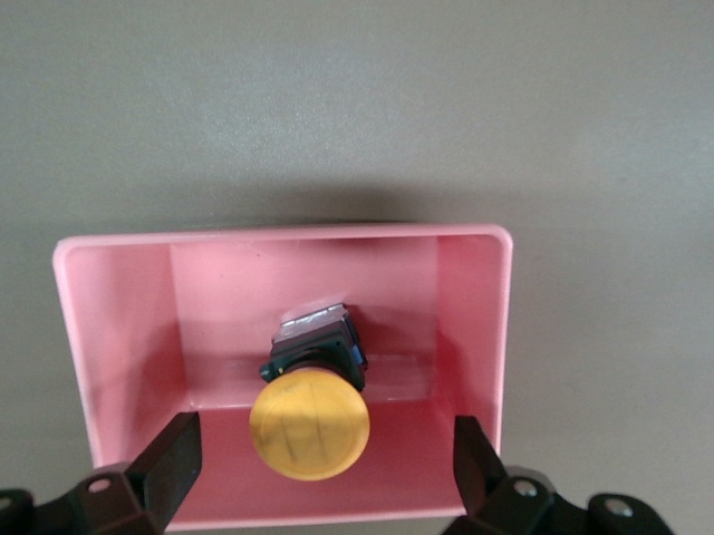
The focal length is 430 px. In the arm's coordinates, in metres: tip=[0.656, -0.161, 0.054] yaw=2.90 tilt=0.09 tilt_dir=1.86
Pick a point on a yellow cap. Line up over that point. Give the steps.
Yellow cap: at (308, 417)
Spot straight below the gripper: (331, 426)
Gap right in the image ≈ -0.007 m
Gap up in the image ≈ 0.019 m
Image right, in the arm's axes = (cos(yaw), sin(yaw)) = (cos(2.90), sin(2.90)) = (-0.971, 0.239)
Image up, in the arm's axes = (-sin(yaw), cos(yaw)) = (-0.239, -0.971)
Move = gap right * image right + gap up * image up = -0.007 * (-0.971, 0.239) + 0.019 * (-0.239, -0.971) = (0.002, -0.020) m
Target = tip + move = (0.656, -0.161) + (0.002, -0.020) = (0.658, -0.181) m
Distance to move = sqrt(0.002^2 + (-0.020)^2) = 0.02010 m
Lined up before the move (within 0.02 m)? 0.02010 >= 0.02, so no
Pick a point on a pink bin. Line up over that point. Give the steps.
Pink bin: at (174, 314)
Spot straight below the gripper: (331, 426)
Gap right in the image ≈ -0.074 m
Gap up in the image ≈ 0.031 m
Image right, in the arm's axes = (cos(yaw), sin(yaw)) = (cos(2.90), sin(2.90)) = (-0.971, 0.239)
Image up, in the arm's axes = (-sin(yaw), cos(yaw)) = (-0.239, -0.971)
Move = gap right * image right + gap up * image up = -0.074 * (-0.971, 0.239) + 0.031 * (-0.239, -0.971) = (0.064, -0.048) m
Target = tip + move = (0.656, -0.161) + (0.064, -0.048) = (0.720, -0.209) m
Distance to move = sqrt(0.064^2 + (-0.048)^2) = 0.080 m
Lined up before the move (within 0.02 m)? 0.080 >= 0.02, so no
